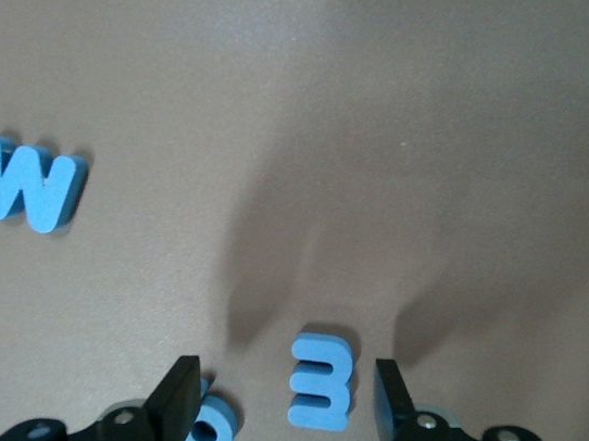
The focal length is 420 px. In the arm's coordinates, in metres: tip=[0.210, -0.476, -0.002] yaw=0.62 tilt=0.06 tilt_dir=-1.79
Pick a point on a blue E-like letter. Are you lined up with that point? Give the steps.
Blue E-like letter: pixel (321, 398)
Spot straight below the gripper: (286, 388)
Offset right in the image ≈ 0.013 m
Offset up in the image ≈ -0.007 m
Image right, in the arm's axes = (cos(yaw), sin(yaw)) = (cos(0.62), sin(0.62)) = (0.814, 0.581)
Image up, in the arm's axes = (-sin(yaw), cos(yaw)) = (-0.581, 0.814)
Move = offset right · image right + offset up · image up = 0.013 · (0.814, 0.581) + (-0.007) · (-0.581, 0.814) = (0.015, 0.002) m
Goal = tip + move = (0.210, -0.476) + (0.015, 0.002) = (0.225, -0.474) m
Distance to move = √(0.015² + 0.002²) = 0.015 m
Lined up (within 0.02 m)? 0.015 < 0.02, so yes
